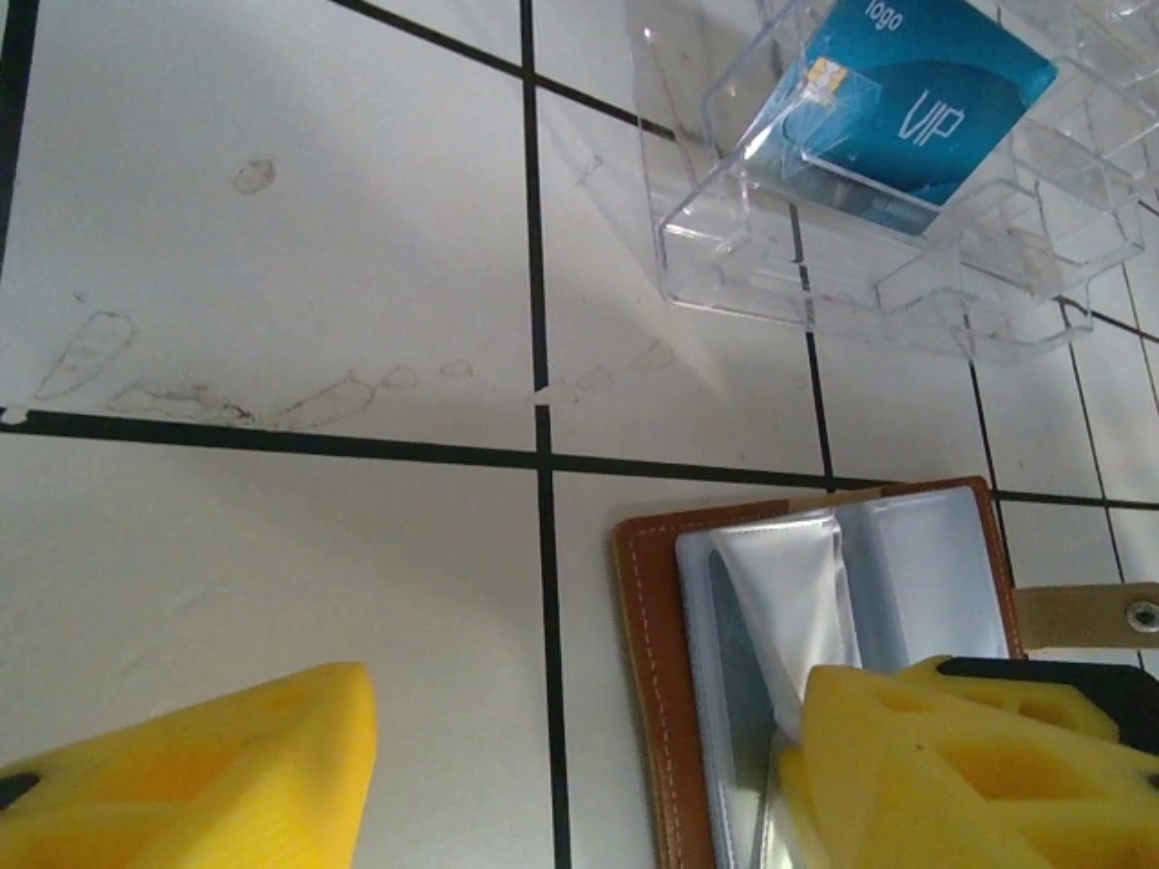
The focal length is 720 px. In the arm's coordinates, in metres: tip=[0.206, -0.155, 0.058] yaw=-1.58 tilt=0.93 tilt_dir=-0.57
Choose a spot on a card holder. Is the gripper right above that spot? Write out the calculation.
Card holder: pixel (643, 670)
Going straight down, the gripper lands at: (428, 684)
Error right in the image ≈ 0.050 m
Error up in the image ≈ 0.002 m
Image right, in the arm's axes = (cos(yaw), sin(yaw)) = (cos(-1.58), sin(-1.58)) = (-0.009, -1.000)
Image up, in the arm's axes = (-sin(yaw), cos(yaw)) = (1.000, -0.009)
Move = error right × image right + error up × image up = 0.050 × (-0.009, -1.000) + 0.002 × (1.000, -0.009) = (0.002, -0.050) m
Goal = tip + move = (0.206, -0.155) + (0.002, -0.050) = (0.208, -0.205) m
Length of the move = √(0.002² + (-0.050)²) = 0.050 m
Lined up (within 0.02 m)? 0.050 ≥ 0.02, so no
